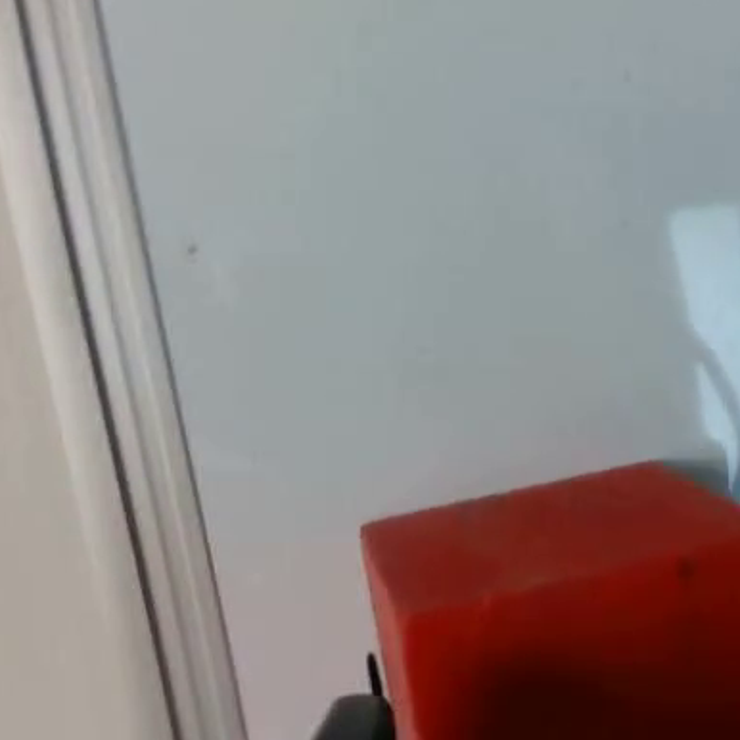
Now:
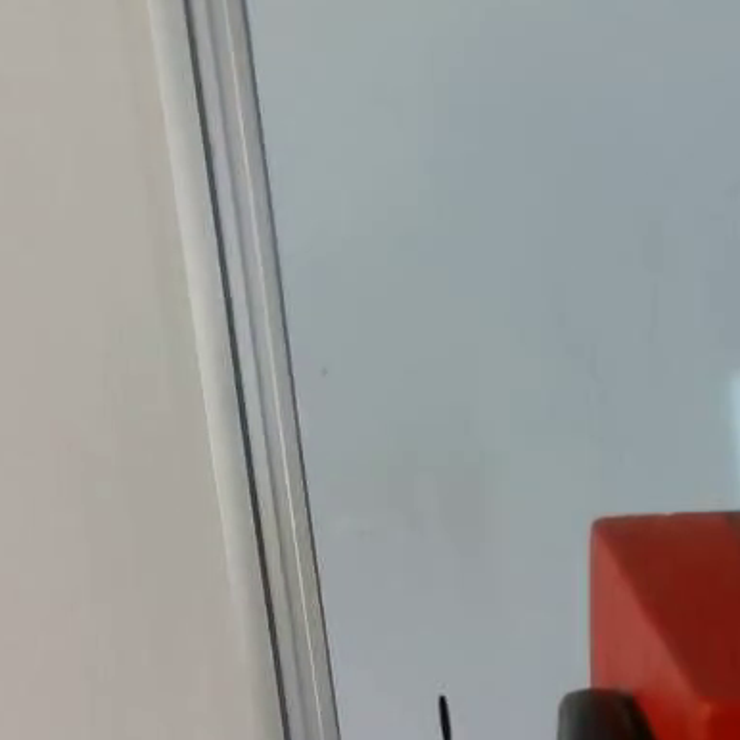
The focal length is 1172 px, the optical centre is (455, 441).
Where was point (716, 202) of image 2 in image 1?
[705, 5]
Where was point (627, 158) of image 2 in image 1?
out of view
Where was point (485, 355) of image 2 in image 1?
[415, 221]
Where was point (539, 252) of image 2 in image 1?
[479, 80]
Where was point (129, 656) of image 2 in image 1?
out of view
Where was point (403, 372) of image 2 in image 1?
[309, 248]
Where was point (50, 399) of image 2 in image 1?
out of view
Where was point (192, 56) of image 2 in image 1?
out of view
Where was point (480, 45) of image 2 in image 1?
out of view
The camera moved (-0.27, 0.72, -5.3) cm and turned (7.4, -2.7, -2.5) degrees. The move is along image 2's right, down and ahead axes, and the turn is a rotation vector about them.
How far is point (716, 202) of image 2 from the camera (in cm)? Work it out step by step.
Same point in image 1: (705, 5)
Lens distortion: small
With the camera's turn undone = (705, 5) rotated by (-7.4, 2.7, 2.5) degrees = (768, 178)
Shift in x = 768 - 716 = 52 px
Pixels from centre = 768 - 455 = 313 px
Depth = (focal length * move right - pixels from centre * move ahead) / shift = (1172 * (-0.27) - 313 * (-5.3)) / 52 = (-316.44 - (-1658.9)) / 52 = 1342.46 / 52 = 25.8 cm
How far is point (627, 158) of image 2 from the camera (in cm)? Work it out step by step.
Same point in image 1: out of view, so can't triangulate
Estimated depth: about 25.0 cm
